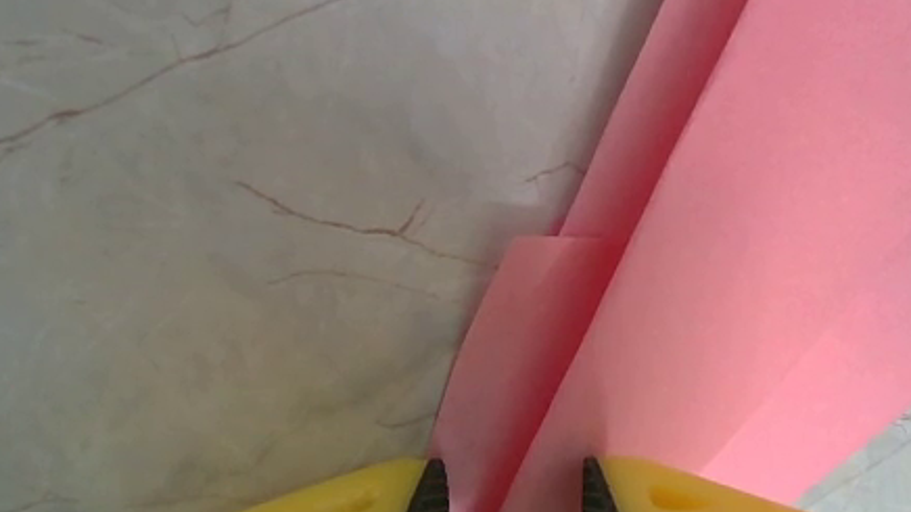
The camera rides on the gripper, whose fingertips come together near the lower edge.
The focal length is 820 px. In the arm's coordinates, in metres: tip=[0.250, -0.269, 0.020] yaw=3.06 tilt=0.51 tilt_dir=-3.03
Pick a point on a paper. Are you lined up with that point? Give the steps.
Paper: pixel (851, 143)
Going straight down, the gripper lands at: (502, 486)
Error right in the picture ≈ 0.047 m
Error up in the picture ≈ 0.035 m
Picture right, in the arm's axes = (cos(yaw), sin(yaw)) = (cos(3.06), sin(3.06)) = (-0.997, 0.082)
Picture up, in the arm's axes = (-sin(yaw), cos(yaw)) = (-0.082, -0.997)
Move = error right × picture right + error up × picture up = 0.047 × (-0.997, 0.082) + 0.035 × (-0.082, -0.997) = (-0.050, -0.031) m
Target = tip + move = (0.250, -0.269) + (-0.050, -0.031) = (0.200, -0.300) m
Length of the move = √((-0.050)² + (-0.031)²) = 0.059 m
Lined up (within 0.02 m)? 0.059 ≥ 0.02, so no
